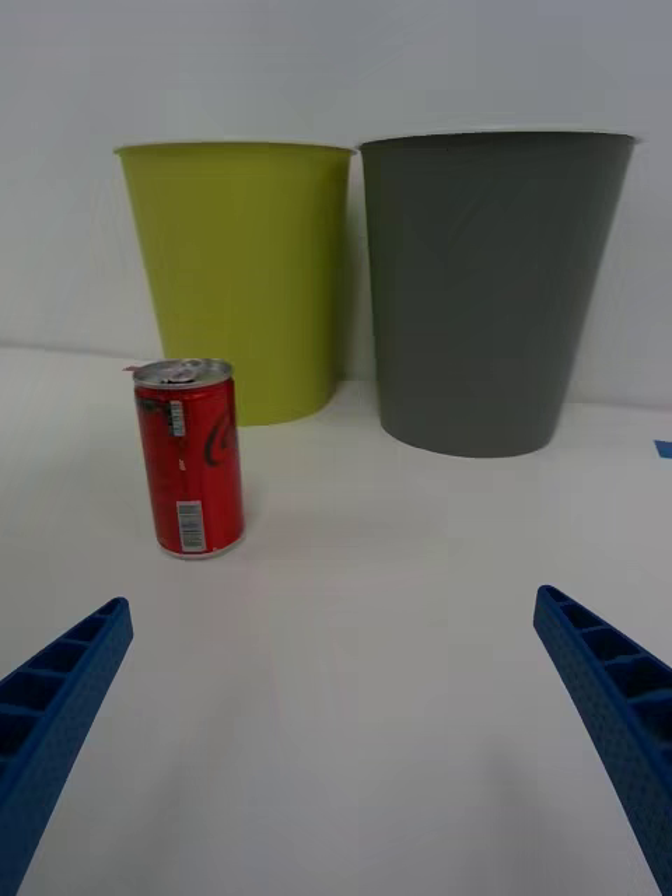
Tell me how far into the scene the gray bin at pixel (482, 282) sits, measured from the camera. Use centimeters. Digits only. 37.2
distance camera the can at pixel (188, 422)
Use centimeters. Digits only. 27.6
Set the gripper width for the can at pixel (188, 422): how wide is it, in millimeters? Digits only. 49
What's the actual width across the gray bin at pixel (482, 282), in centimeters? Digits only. 16.2
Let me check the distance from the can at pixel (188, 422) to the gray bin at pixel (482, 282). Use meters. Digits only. 0.223
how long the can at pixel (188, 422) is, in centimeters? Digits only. 11.0
